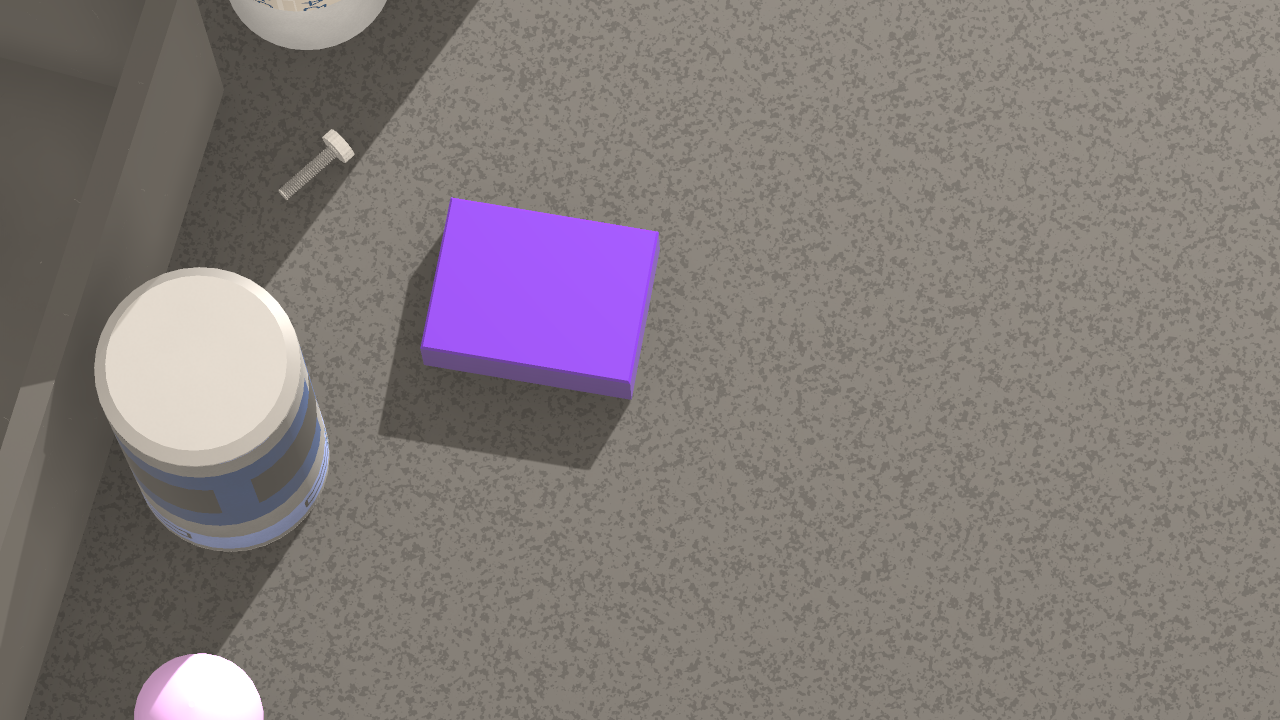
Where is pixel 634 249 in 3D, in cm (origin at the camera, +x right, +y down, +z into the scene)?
(-0.2, -3.8, 173.0)

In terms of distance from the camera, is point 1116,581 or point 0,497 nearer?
point 0,497

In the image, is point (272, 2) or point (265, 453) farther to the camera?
point (272, 2)

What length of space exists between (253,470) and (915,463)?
238 millimetres

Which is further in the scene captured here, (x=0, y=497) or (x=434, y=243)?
(x=434, y=243)

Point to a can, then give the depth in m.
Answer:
[213, 408], 1.613 m

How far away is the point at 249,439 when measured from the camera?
63.45 inches

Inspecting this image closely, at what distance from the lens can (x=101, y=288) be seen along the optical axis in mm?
1653

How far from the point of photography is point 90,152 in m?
1.763

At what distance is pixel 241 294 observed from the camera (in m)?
1.623

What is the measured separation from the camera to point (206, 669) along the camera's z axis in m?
1.676

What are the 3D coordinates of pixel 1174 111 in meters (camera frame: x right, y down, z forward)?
(0.185, -0.086, 1.762)

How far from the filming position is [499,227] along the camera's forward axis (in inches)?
68.23

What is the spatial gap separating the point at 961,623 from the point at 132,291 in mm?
305

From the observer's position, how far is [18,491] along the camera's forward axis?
5.279ft

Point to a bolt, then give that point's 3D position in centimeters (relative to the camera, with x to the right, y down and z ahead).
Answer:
[319, 162], at (-11.1, -6.8, 175.5)

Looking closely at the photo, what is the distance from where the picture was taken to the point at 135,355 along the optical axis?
1.618m

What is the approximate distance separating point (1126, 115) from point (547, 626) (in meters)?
0.269

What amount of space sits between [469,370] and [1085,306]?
21.2 centimetres
